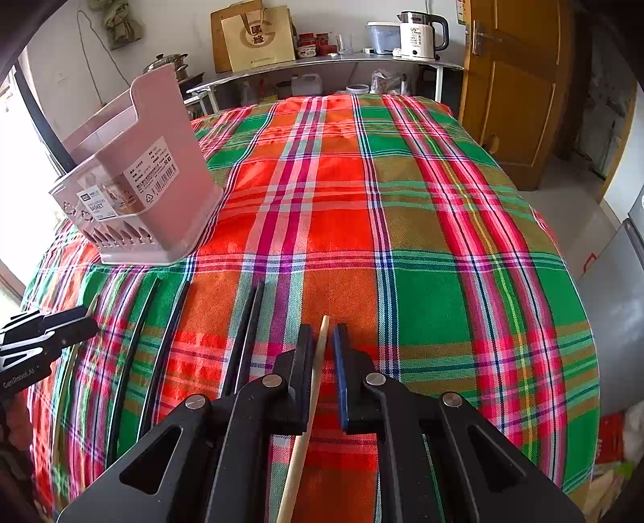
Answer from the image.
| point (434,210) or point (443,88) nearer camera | Point (434,210). |
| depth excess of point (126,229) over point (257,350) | 2.4 cm. |
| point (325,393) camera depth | 10.9 cm. |
